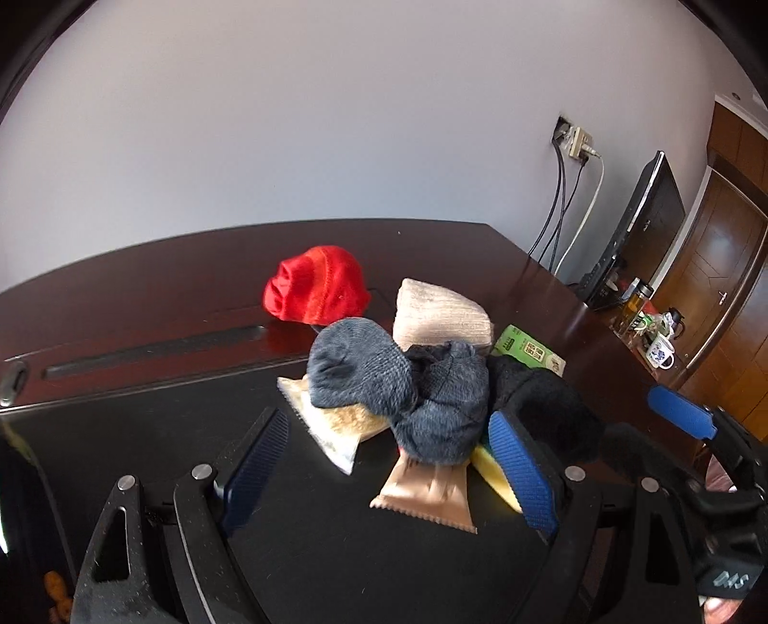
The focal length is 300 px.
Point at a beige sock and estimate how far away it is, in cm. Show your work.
Location: (433, 315)
Opposite edges: (396, 314), (488, 317)
Span in the image = sqrt((488 - 396)^2 + (317 - 314)^2) = 92 px
Actual span: about 6.4 cm
Depth = focal length * actual span / span in the image = 300 * 6.4 / 92 = 20.9 cm
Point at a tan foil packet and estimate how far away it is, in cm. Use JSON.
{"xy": [430, 492], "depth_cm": 12.1}
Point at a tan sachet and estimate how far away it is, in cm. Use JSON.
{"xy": [337, 430], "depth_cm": 14.5}
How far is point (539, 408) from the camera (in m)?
0.126
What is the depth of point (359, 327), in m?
0.126
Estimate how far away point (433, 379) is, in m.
0.126
